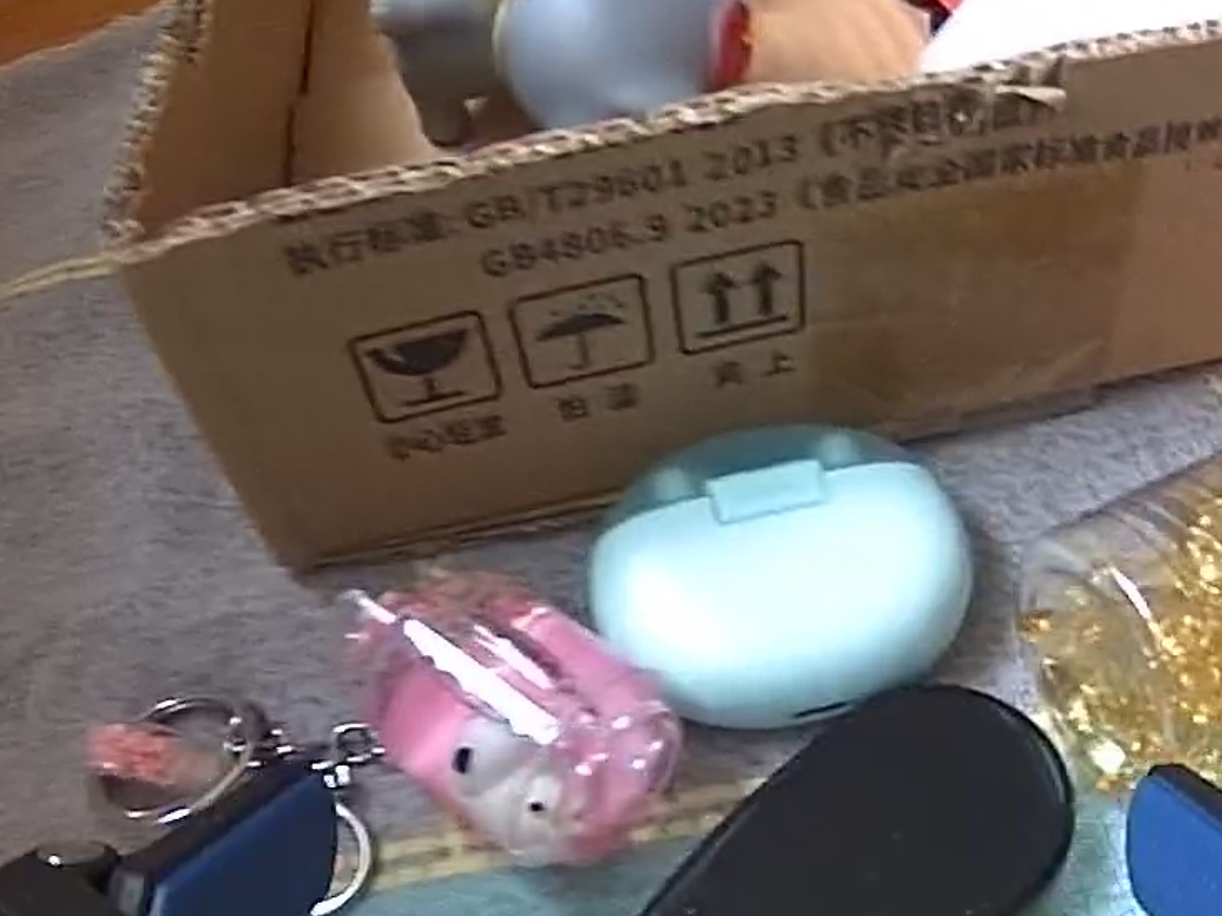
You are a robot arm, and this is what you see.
Question: need distance the box near (407, 343) to the pink charm near (498, 704)
No need to be exact.
Answer: 2 inches

Question: I need the length of the pink charm near (498, 704). No need to be exact.
Answer: 2 inches

Question: Which is nearer to us in this shot, the box or the gray toy?
Answer: The box

Question: Does the pink charm near (498, 704) measure less than 2 inches from side to side? Write 1 for yes and 0 for no.
Answer: 1

